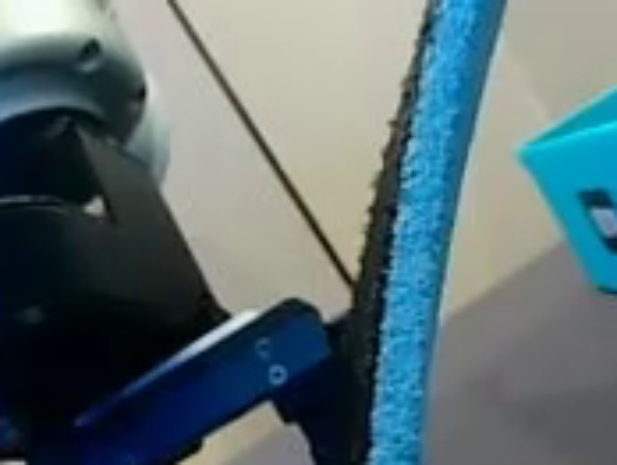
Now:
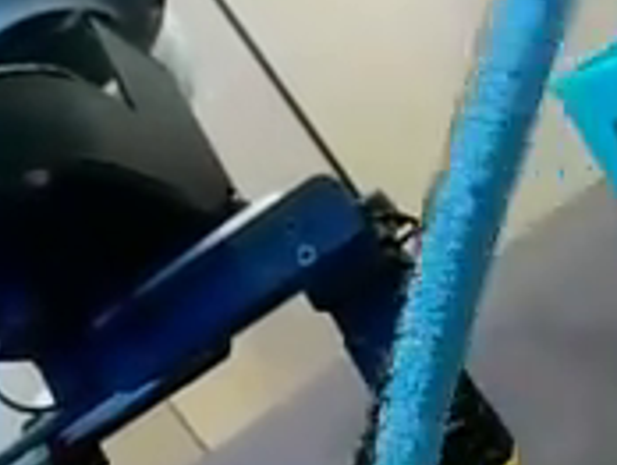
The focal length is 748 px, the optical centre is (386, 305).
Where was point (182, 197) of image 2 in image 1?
[162, 313]
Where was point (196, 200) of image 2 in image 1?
[175, 314]
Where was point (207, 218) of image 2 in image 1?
[184, 330]
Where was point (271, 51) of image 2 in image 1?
[245, 92]
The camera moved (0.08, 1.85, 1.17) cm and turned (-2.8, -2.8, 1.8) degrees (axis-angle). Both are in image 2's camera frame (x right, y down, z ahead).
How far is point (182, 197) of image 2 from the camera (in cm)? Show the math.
In image 1: (162, 313)
Lens distortion: too large to triangulate
Depth by eye ≈ 15.5 cm
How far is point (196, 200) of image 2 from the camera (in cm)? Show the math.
In image 1: (175, 314)
Lens distortion: too large to triangulate
Depth by eye ≈ 16.2 cm
